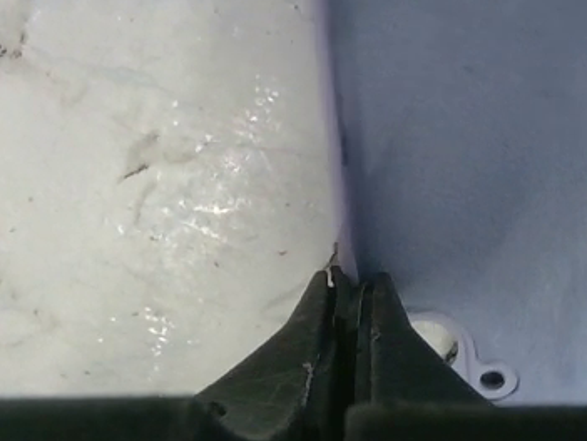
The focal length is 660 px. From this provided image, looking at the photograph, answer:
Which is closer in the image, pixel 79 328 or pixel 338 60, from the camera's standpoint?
pixel 338 60

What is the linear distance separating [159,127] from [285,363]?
7.5 cm

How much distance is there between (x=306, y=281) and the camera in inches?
6.30

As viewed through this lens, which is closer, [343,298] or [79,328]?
[343,298]

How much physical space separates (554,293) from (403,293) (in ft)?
0.11

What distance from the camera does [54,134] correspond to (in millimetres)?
156

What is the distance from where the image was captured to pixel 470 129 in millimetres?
134

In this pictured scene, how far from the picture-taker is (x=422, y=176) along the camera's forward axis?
14.0 centimetres

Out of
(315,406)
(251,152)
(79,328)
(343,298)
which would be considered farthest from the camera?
(79,328)

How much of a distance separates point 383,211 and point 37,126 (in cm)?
8.0

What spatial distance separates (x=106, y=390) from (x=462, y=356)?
0.318 feet

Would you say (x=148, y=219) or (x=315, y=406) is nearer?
(x=315, y=406)

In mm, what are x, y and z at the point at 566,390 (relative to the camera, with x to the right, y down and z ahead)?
(67, 42, 154)

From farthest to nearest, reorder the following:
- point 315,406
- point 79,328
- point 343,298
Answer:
point 79,328, point 343,298, point 315,406

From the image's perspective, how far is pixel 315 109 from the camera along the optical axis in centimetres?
14.1

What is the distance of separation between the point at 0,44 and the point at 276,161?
6.4 cm

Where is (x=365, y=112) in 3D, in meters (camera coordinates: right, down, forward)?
(0.015, -0.023, 0.137)

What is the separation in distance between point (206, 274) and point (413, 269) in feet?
0.17

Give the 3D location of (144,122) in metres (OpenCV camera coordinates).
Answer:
(-0.032, -0.022, 0.150)

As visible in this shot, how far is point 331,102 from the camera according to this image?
140mm

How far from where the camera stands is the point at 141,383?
0.601 ft

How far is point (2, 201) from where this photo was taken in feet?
0.54

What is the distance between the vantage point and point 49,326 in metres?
0.18
